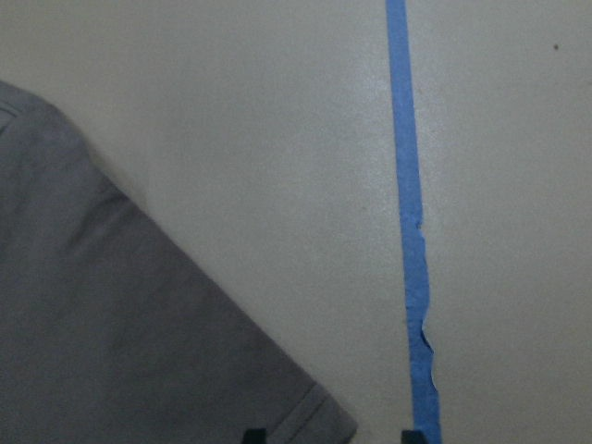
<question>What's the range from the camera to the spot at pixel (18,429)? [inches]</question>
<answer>~6.8 inches</answer>
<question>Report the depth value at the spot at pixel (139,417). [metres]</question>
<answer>~0.170 metres</answer>
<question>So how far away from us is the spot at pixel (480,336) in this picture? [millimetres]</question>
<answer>~170 millimetres</answer>
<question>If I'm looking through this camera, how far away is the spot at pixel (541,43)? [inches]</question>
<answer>~8.3 inches</answer>
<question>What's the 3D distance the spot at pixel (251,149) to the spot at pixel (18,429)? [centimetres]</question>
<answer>~15.4 centimetres</answer>
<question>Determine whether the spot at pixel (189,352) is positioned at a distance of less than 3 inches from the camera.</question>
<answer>No</answer>
